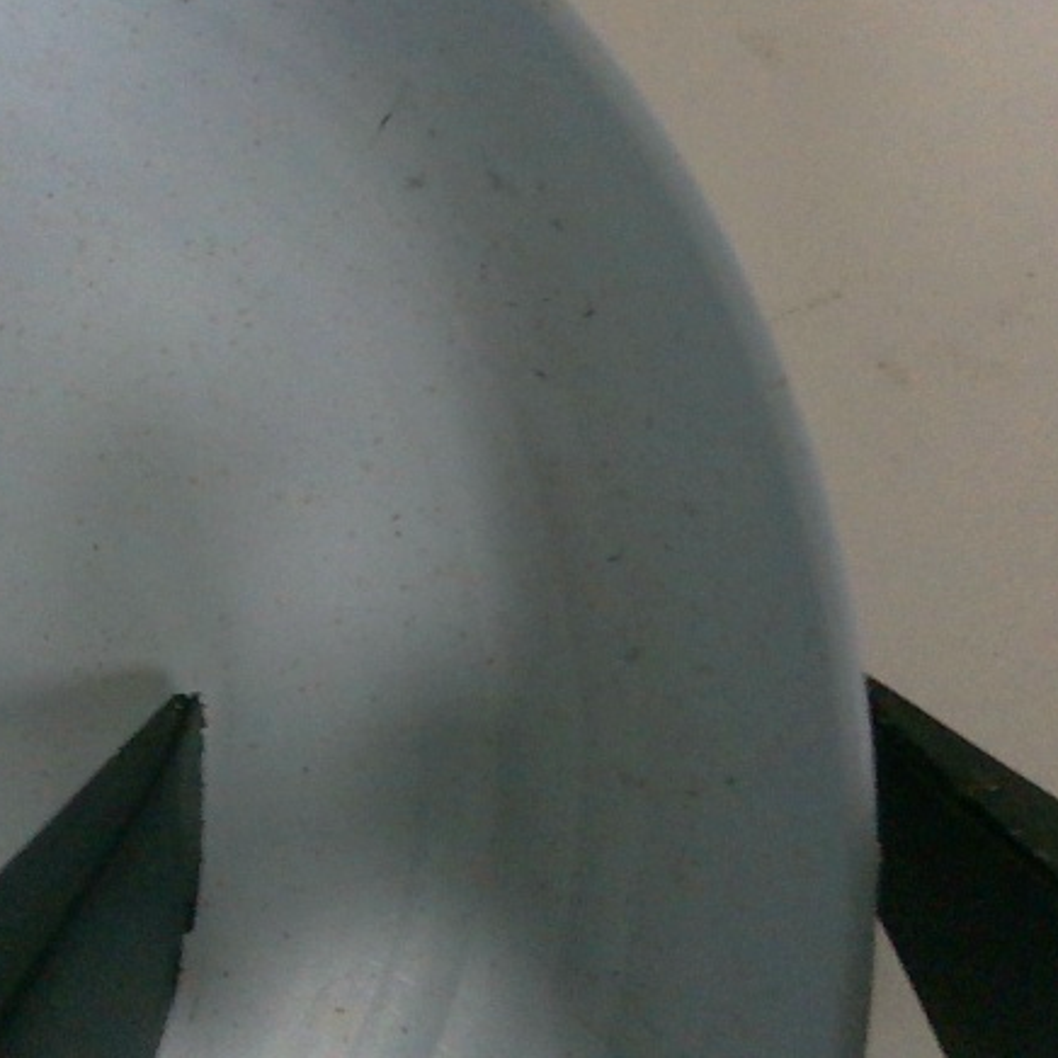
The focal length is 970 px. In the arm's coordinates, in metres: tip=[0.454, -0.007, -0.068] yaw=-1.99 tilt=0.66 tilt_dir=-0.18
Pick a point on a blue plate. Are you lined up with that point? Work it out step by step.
Blue plate: pixel (100, 258)
Where the gripper would land if lowered vertically: (472, 701)
Offset right in the picture ≈ -0.044 m
Offset up in the picture ≈ 0.048 m
Picture right, in the arm's axes = (cos(yaw), sin(yaw)) = (cos(-1.99), sin(-1.99)) = (-0.407, -0.913)
Picture up, in the arm's axes = (-sin(yaw), cos(yaw)) = (0.913, -0.407)
Move = offset right * picture right + offset up * picture up = -0.044 * (-0.407, -0.913) + 0.048 * (0.913, -0.407) = (0.062, 0.021) m
Target = tip + move = (0.454, -0.007) + (0.062, 0.021) = (0.516, 0.014) m
Distance to move = sqrt(0.062^2 + 0.021^2) = 0.065 m
Lined up (within 0.02 m)? 0.065 >= 0.02, so no
